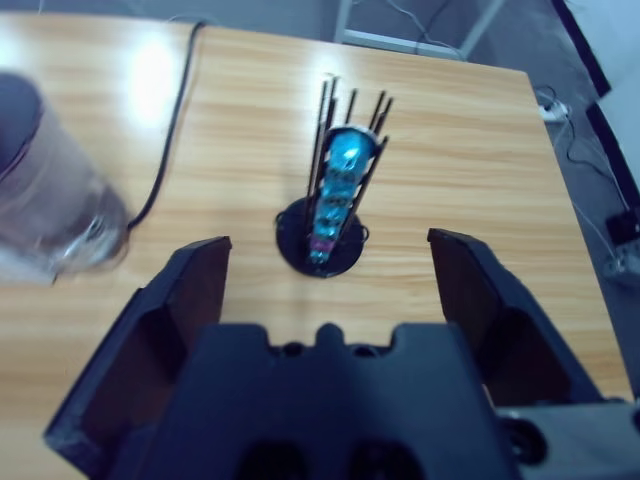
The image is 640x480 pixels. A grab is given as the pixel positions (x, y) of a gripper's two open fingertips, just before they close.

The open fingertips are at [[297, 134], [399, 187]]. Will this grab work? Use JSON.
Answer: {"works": true}

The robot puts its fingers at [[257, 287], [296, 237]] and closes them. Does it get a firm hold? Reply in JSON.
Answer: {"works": false, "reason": "finger_hits_object"}

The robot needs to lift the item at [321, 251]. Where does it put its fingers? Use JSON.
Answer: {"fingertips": [[306, 143], [389, 169]]}

